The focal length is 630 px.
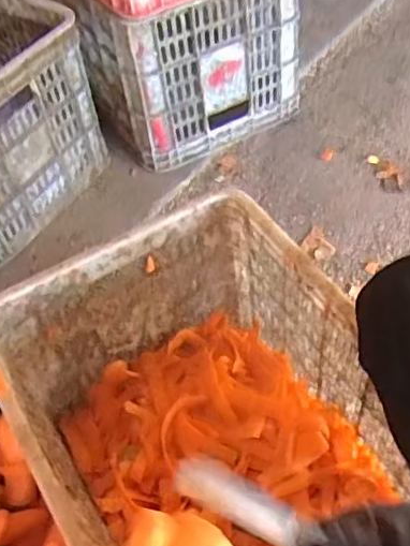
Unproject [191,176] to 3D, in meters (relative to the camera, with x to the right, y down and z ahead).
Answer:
(-0.021, -0.178, 1.217)

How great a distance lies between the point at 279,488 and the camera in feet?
2.33

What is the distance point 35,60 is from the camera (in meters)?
1.03

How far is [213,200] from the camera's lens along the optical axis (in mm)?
784

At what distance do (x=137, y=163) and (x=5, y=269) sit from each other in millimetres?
333

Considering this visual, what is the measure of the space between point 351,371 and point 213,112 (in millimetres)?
669

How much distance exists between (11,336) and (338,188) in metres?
0.68

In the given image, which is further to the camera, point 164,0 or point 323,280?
point 164,0

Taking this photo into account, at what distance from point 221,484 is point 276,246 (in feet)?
1.38

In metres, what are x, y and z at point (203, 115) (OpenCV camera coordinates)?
(0.002, -0.287, 1.200)

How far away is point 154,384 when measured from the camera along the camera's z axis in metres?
0.85

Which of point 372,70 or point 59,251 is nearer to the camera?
point 59,251

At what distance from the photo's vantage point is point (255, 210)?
76.0cm

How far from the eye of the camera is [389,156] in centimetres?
120.6

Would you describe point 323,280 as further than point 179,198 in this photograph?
No

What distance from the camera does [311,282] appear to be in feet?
2.28

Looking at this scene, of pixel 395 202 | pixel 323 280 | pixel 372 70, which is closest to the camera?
pixel 323 280

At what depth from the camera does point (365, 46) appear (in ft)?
4.71

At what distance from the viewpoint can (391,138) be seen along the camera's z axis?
123.8 cm

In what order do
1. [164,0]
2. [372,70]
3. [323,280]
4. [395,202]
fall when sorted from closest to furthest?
[323,280] → [164,0] → [395,202] → [372,70]

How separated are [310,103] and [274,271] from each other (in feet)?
2.19

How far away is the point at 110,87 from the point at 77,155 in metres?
0.16

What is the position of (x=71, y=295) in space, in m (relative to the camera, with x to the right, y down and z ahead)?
(-0.156, 0.030, 0.766)
